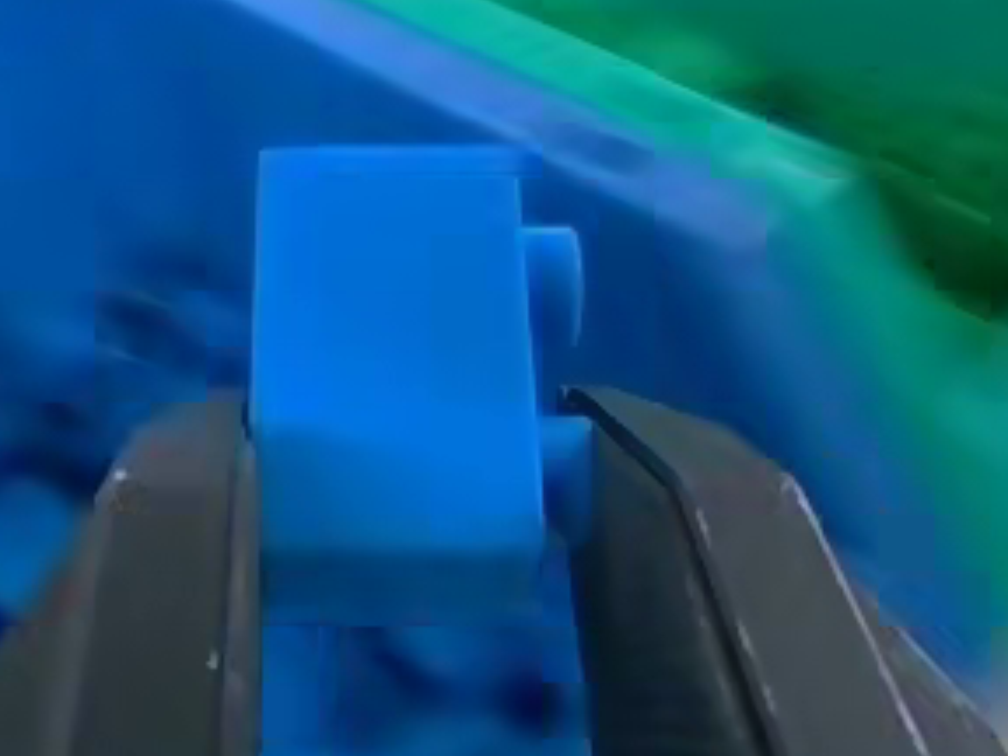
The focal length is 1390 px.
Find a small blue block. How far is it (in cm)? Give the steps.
Location: (390, 351)
Endpoints: (250, 379), (540, 389)
Apparent span = √((540 − 250)² + (389 − 379)²) = 290 px
True span ≈ 1.9 cm
Distance = focal length × true span ÷ apparent span = 1390 × 1.9 ÷ 290 = 9.1 cm
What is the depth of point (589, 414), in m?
0.091
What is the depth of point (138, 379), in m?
0.258
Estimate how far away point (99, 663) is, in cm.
6.4
